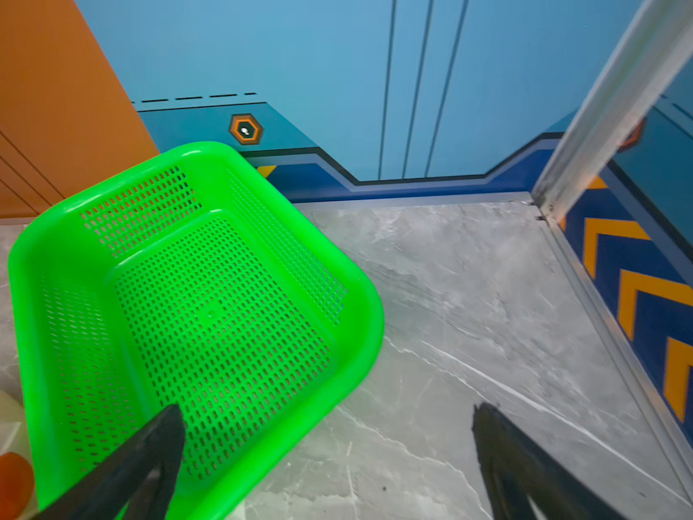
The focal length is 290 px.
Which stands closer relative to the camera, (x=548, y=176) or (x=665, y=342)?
(x=665, y=342)

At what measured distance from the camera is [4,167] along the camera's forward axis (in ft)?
1.325

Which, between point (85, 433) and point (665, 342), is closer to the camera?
point (85, 433)

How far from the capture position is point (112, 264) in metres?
0.377

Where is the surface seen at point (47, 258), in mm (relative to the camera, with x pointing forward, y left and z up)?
(305, 336, 1)

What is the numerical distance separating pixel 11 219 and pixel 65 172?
15.7cm

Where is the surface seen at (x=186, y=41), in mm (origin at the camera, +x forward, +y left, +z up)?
(302, 176, 224)

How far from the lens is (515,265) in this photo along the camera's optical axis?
1.277 ft

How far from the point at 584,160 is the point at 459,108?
0.624 feet

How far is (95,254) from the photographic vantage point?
35.6 centimetres

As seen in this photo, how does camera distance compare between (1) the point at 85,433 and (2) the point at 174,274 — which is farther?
(2) the point at 174,274

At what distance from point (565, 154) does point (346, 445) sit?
454 mm

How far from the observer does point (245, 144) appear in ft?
1.316

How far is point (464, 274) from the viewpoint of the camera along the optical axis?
0.382 metres

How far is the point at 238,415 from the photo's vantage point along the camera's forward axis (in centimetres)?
29.0

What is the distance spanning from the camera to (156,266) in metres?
0.387

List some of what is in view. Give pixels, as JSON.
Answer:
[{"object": "green mesh basket", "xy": [367, 306]}]

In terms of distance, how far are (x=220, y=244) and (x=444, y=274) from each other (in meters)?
0.308
